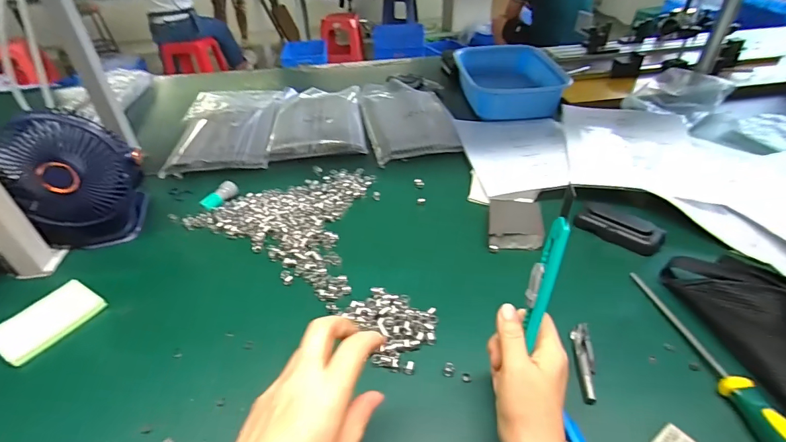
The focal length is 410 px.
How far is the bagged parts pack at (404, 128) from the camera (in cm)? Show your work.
Opposite edges: (366, 133), (453, 117)
True size parallel to the image plane ≈ 18.7 cm
Size in the image = sqrt((453 - 366)^2 + (133 - 117)^2) = 88 px
Depth = focal length * true size / size in the image = 410 * 18.7 / 88 = 87.1 cm
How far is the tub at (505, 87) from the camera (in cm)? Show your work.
Opposite edges: (460, 85), (571, 79)
True size parallel to the image plane ≈ 25.6 cm
Size in the image = sqrt((571 - 460)^2 + (85 - 79)^2) = 111 px
Depth = focal length * true size / size in the image = 410 * 25.6 / 111 = 94.6 cm
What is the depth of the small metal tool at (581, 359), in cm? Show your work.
Opposite edges: (577, 324), (594, 403)
True size parallel to the image plane ≈ 7.9 cm
Size in the image = sqrt((594 - 577)^2 + (403 - 324)^2) = 81 px
Depth = focal length * true size / size in the image = 410 * 7.9 / 81 = 40.0 cm
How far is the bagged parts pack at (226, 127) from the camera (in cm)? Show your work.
Opposite edges: (158, 175), (294, 90)
True size parallel to the image plane ≈ 33.1 cm
Size in the image = sqrt((294 - 158)^2 + (175 - 90)^2) = 160 px
Depth = focal length * true size / size in the image = 410 * 33.1 / 160 = 84.8 cm
